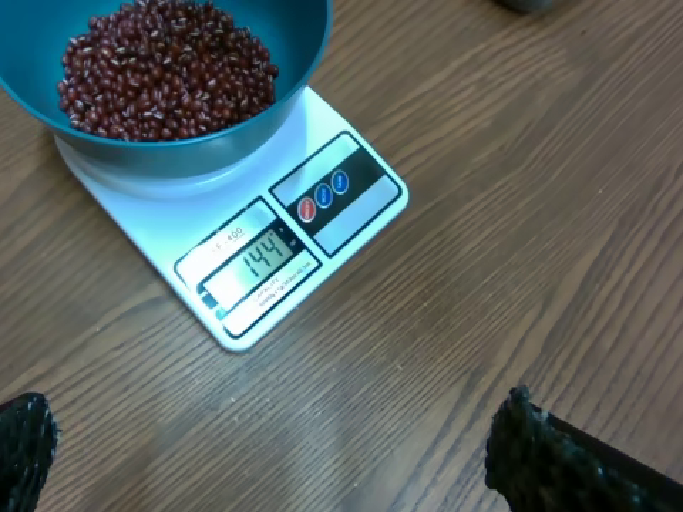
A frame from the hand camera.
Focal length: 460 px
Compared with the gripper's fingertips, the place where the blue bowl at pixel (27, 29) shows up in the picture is higher.
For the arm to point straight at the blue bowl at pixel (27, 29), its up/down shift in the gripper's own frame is 74 millimeters up.
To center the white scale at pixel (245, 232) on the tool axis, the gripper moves 21 millimeters to the left and 33 millimeters down.
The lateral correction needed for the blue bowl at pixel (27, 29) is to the left.
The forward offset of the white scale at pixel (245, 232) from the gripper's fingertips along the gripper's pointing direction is 178 millimeters.
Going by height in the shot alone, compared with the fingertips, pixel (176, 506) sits lower.
